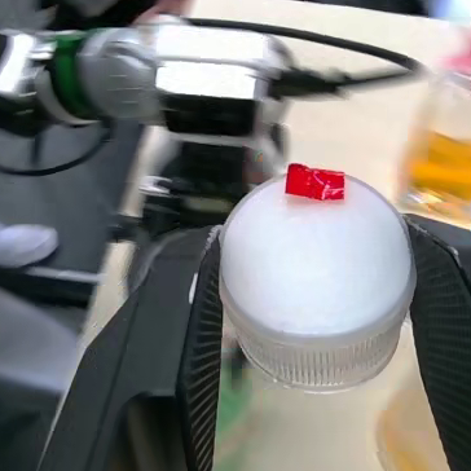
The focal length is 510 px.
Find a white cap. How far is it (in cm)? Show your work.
Pixel: (316, 273)
Opposite edges: (317, 201), (317, 390)
Size in the image = 390 - 201 = 189 px
Actual size: about 3.6 cm
Distance from the camera = focal length * actual size / size in the image = 510 * 3.6 / 189 = 9.7 cm
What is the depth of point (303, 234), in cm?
9.5
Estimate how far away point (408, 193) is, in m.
0.47
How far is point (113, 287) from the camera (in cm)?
36.5
